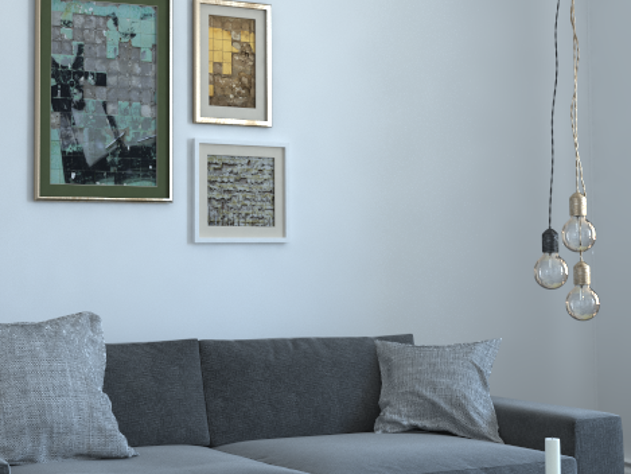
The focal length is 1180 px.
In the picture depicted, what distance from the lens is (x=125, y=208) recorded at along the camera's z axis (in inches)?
174

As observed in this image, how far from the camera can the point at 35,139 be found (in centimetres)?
421

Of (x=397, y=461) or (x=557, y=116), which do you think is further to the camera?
(x=557, y=116)

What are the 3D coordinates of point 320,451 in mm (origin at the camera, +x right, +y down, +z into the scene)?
(13, 682, 3831)

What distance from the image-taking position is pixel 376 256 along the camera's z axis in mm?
5044

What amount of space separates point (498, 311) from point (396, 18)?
4.50 feet

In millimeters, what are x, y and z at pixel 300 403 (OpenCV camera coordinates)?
(-57, 594, 4295)

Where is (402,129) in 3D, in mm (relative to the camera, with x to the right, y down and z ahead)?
(369, -459, 5134)

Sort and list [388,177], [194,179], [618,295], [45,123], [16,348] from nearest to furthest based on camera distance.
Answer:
[16,348], [45,123], [194,179], [388,177], [618,295]

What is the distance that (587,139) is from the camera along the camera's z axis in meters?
5.71

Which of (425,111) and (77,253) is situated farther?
(425,111)

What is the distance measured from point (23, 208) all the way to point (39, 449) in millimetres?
1055

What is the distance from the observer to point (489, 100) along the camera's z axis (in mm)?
5396

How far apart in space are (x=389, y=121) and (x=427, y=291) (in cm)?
74

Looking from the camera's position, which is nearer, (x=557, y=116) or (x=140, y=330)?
(x=140, y=330)

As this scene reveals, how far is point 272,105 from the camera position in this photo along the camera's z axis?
4.78 m

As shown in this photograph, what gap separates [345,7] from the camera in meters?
4.98

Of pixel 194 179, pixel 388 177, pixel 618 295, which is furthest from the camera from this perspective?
pixel 618 295

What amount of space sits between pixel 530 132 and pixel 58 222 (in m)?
2.32

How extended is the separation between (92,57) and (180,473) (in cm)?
169

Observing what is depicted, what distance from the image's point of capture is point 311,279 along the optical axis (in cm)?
486

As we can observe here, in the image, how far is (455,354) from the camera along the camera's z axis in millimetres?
4412

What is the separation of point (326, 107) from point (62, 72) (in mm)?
1165
